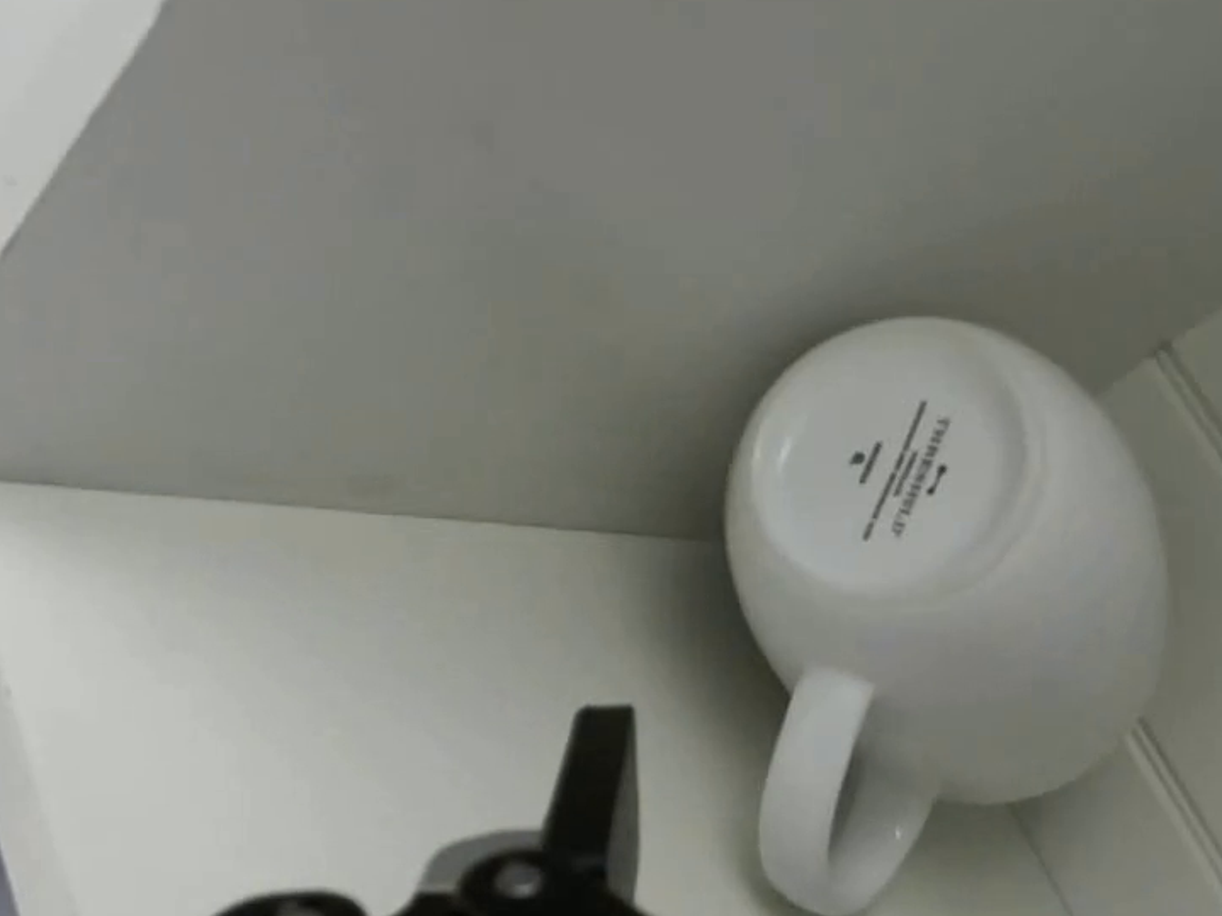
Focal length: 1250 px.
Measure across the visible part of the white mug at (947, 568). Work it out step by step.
Real span ≈ 11.2 cm
Edge pixels: (921, 318), (973, 803)
Span in pixels = √((973 - 921)² + (803 - 318)²) = 488 px
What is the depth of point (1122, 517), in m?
0.265
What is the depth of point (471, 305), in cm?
19.7
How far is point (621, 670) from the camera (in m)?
0.273
